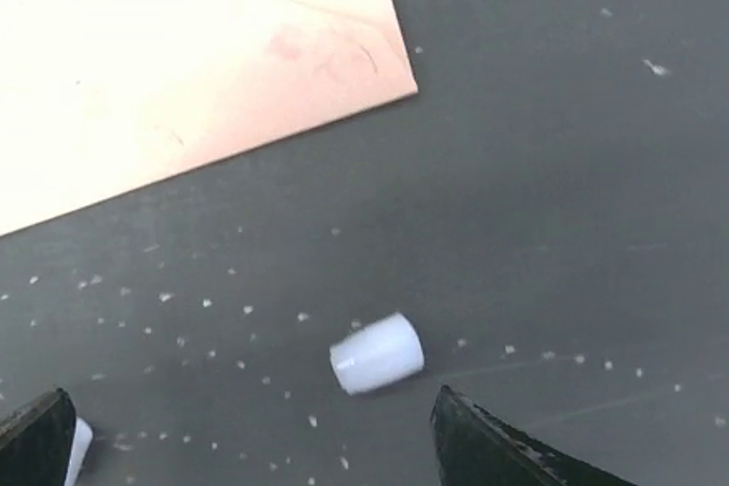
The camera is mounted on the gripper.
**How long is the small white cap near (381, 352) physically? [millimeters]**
23 mm.

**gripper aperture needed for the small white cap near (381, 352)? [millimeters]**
16 mm.

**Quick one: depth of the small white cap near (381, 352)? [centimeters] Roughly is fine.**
17 cm.

